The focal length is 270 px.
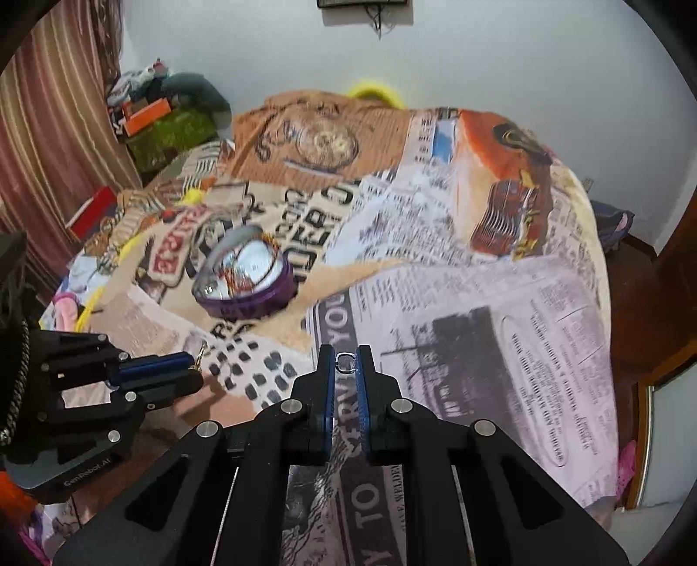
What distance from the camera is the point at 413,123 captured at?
560 millimetres

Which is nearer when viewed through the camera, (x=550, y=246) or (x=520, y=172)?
(x=550, y=246)

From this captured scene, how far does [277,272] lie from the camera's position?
23.7cm

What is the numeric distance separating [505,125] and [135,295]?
30.12 inches

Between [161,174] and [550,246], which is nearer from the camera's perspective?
[550,246]

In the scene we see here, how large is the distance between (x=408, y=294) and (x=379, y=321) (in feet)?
0.107

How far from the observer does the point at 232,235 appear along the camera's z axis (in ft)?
0.900

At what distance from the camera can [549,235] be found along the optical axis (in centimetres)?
29.7

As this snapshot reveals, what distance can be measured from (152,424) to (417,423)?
0.183 m

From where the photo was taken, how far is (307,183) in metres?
0.464

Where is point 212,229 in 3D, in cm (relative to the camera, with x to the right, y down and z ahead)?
(-16.7, -7.7, 32.0)

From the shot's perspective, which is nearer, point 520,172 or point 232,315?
point 232,315

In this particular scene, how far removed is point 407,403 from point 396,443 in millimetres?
15

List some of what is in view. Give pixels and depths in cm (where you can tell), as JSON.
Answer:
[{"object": "small silver ring", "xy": [345, 362]}, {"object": "newspaper-print bedspread", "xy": [479, 305], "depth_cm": 19.8}]

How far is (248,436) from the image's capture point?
0.208ft

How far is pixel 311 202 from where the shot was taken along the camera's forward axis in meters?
0.321

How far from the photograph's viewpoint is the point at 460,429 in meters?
0.068

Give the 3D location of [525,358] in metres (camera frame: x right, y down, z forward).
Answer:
(0.147, 0.056, 0.171)
